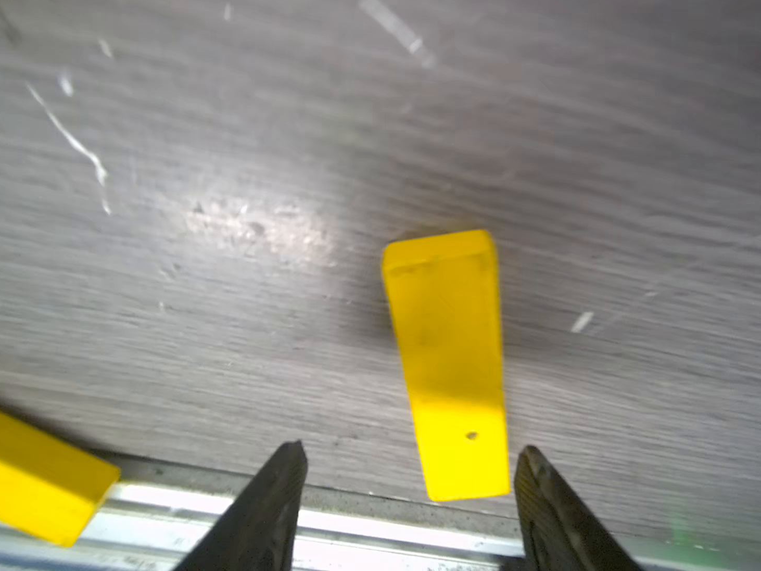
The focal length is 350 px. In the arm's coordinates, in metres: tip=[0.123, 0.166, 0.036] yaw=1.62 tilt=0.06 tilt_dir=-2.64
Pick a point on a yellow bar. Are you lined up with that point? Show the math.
Yellow bar: pixel (447, 358)
Where the gripper would land: (428, 420)
Offset right in the image ≈ 0.005 m
Offset up in the image ≈ 0.022 m
Image right, in the arm's axes = (cos(yaw), sin(yaw)) = (cos(1.62), sin(1.62)) = (-0.049, 0.999)
Image up, in the arm's axes = (-sin(yaw), cos(yaw)) = (-0.999, -0.049)
Move = offset right × image right + offset up × image up = 0.005 × (-0.049, 0.999) + 0.022 × (-0.999, -0.049) = (-0.022, 0.004) m
Goal = tip + move = (0.123, 0.166) + (-0.022, 0.004) = (0.101, 0.170) m
Distance to move = √((-0.022)² + 0.004²) = 0.022 m
Lined up (within 0.02 m)? 0.022 ≥ 0.02, so no
